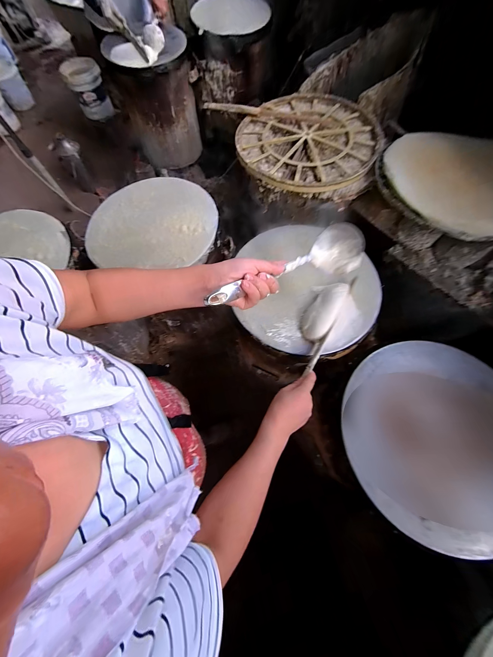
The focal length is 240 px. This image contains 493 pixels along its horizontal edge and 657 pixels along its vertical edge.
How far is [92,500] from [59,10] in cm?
295.0

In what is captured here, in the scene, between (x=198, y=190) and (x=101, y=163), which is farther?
(x=101, y=163)

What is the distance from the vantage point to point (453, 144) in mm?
631

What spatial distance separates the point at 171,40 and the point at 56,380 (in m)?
1.614

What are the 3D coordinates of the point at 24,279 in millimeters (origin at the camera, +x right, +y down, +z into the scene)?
(-209, -46, 225)

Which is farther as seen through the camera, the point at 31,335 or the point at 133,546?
the point at 31,335

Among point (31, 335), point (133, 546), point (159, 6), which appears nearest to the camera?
point (133, 546)

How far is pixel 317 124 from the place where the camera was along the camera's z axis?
2.307 feet

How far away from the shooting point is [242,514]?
314 mm

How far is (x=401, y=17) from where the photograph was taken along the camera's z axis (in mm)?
882

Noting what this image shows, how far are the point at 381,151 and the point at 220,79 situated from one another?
110.1 centimetres

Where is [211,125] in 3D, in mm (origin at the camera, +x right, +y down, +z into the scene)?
(-210, -1203, 1409)

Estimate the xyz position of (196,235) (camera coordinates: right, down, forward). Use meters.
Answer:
(-0.137, -0.255, 0.657)

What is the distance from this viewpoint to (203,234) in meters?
0.655

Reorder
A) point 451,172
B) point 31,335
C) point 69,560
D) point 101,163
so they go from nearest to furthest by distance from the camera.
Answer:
point 69,560 → point 31,335 → point 451,172 → point 101,163

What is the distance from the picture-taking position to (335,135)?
685 millimetres

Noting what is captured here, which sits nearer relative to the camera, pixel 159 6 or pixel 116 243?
pixel 116 243

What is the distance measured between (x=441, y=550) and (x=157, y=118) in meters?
1.865

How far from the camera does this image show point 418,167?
23.00 inches

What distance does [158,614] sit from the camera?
0.586ft

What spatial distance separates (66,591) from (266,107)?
1045mm

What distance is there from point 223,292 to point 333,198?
1.642 feet

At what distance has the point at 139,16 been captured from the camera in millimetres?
1331
